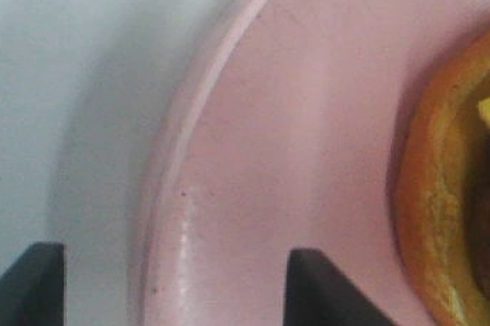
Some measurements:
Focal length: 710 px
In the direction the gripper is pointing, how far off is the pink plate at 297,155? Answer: 6 centimetres along the approach axis.
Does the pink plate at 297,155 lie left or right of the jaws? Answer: It's right for the pink plate at 297,155.
